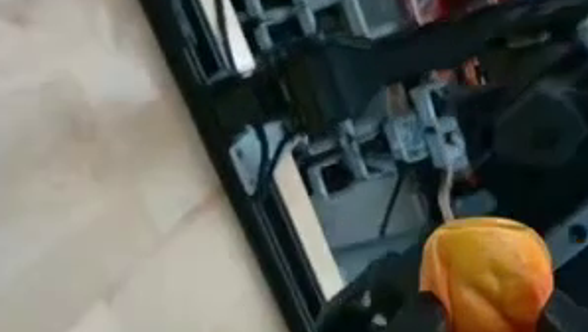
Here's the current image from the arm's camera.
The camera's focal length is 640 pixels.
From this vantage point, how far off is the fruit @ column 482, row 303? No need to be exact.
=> ~9 cm
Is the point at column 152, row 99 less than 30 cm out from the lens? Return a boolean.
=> false
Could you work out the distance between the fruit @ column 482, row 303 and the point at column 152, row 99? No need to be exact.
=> ~51 cm
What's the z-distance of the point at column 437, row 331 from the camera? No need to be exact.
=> ~8 cm
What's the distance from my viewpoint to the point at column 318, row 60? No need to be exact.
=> ~58 cm
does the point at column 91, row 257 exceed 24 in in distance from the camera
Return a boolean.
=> false
